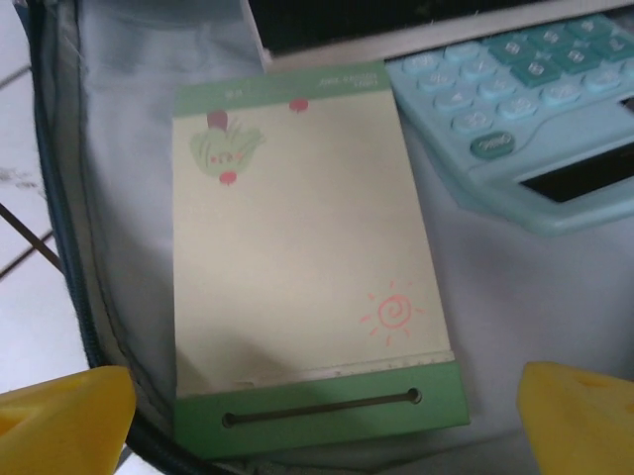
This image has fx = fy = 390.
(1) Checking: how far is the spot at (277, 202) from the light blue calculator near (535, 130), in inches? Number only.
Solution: 4.2
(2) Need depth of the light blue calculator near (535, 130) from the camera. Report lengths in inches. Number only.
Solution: 6.1
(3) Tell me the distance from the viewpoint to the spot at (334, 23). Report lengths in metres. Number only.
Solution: 0.169
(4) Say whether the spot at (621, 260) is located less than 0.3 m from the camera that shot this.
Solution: yep
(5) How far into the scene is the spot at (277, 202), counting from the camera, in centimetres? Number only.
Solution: 14.4
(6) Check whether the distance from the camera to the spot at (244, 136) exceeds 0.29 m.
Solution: nope
